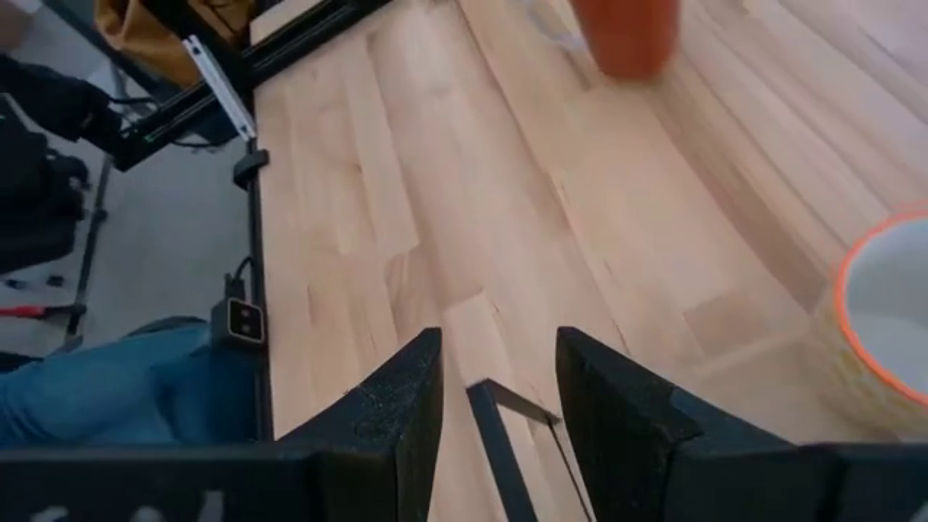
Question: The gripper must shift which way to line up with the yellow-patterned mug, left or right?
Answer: right

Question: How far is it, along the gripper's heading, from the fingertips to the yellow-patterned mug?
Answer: 14 cm

